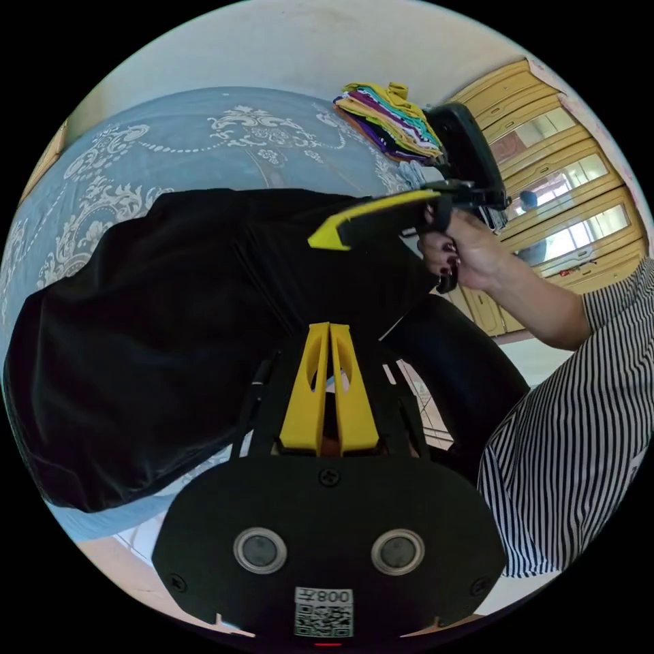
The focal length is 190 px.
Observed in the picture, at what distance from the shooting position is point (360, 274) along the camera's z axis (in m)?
0.25

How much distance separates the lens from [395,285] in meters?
0.28

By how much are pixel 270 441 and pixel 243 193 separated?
10.59 inches

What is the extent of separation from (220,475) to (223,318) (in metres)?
0.15

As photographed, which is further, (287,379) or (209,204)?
(209,204)

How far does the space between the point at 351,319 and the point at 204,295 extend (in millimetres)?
162

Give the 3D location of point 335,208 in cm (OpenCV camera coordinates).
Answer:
(0.9, -18.8, 25.1)

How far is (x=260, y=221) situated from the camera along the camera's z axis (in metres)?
0.20

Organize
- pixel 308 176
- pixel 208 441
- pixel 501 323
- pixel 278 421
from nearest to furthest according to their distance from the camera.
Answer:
pixel 278 421
pixel 208 441
pixel 308 176
pixel 501 323

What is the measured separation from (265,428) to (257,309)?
0.459ft

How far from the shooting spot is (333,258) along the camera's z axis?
9.24 inches

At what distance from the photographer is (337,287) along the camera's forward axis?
0.23m

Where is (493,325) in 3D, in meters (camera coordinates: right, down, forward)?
(1.411, -0.075, 1.295)

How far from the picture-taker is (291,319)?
0.19 meters

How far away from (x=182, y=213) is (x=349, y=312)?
0.757 ft

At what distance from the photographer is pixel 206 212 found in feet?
0.54

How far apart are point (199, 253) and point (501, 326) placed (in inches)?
76.12

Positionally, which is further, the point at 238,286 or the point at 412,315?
the point at 412,315

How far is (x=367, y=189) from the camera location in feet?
1.17

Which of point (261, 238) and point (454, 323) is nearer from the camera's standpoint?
point (261, 238)

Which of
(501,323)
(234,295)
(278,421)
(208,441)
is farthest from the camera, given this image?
(501,323)

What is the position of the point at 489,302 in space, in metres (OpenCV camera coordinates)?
(1.314, -0.261, 1.242)

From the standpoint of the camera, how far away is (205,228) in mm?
164
